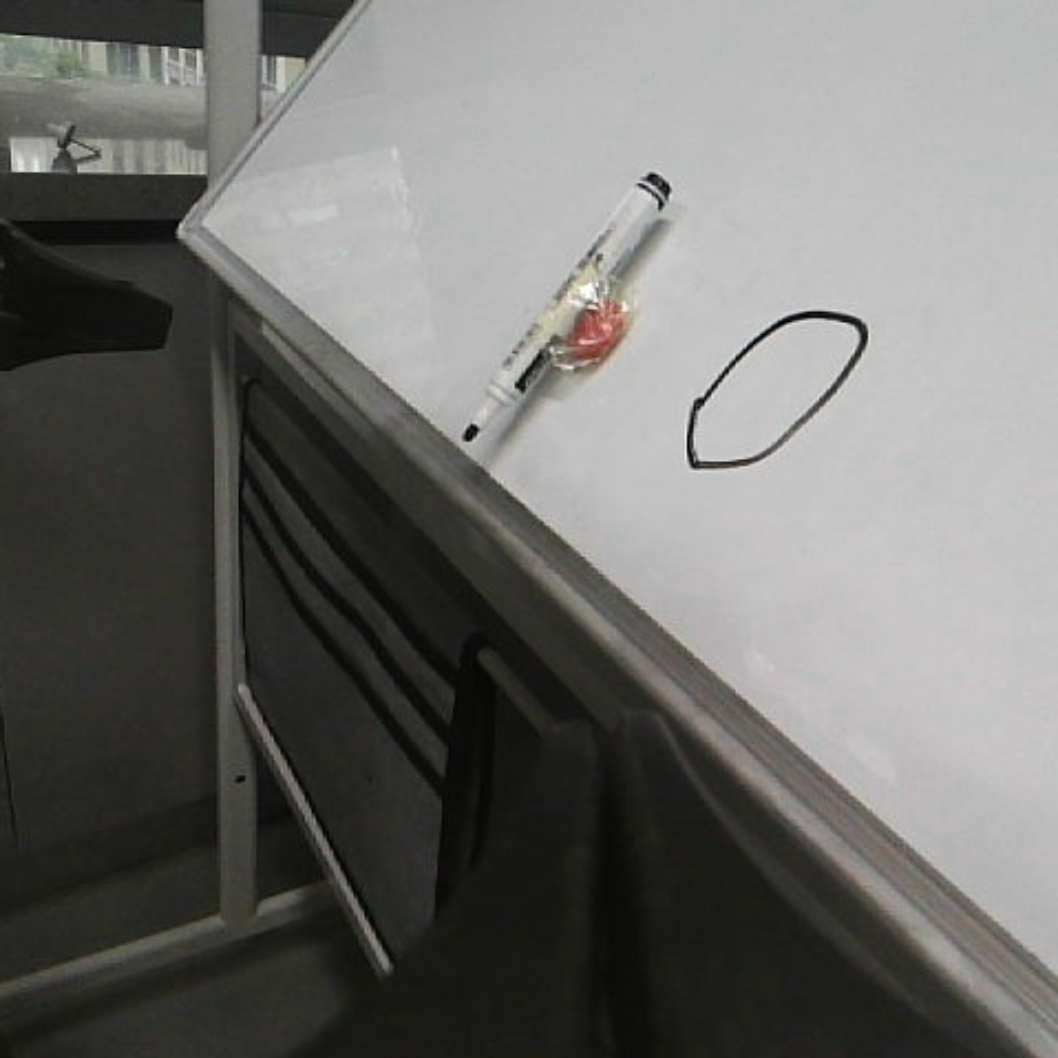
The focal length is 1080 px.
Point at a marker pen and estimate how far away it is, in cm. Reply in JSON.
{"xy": [646, 199], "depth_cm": 45.2}
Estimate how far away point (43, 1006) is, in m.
1.12
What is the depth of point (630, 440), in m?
0.42
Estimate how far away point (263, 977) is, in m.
1.23
